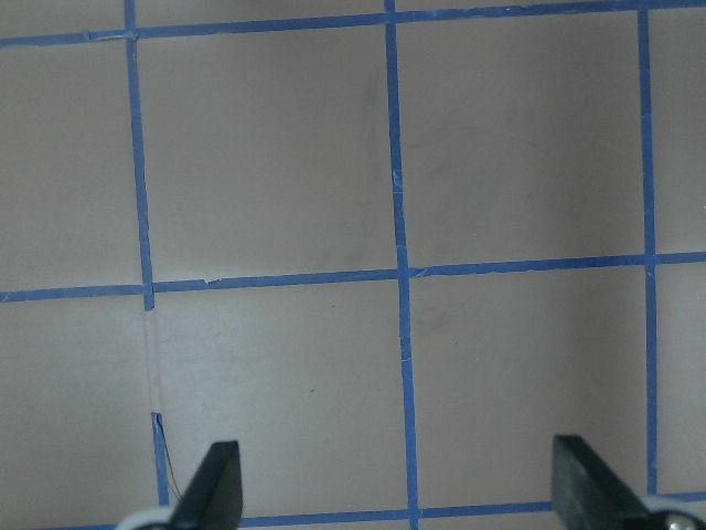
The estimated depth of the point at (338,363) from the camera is 50.1 cm.
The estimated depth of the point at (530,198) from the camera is 49.0 cm.
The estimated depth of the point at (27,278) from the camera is 49.5 cm.
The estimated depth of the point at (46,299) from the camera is 49.7 cm.
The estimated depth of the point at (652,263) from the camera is 49.5 cm.
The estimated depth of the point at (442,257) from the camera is 49.4 cm.
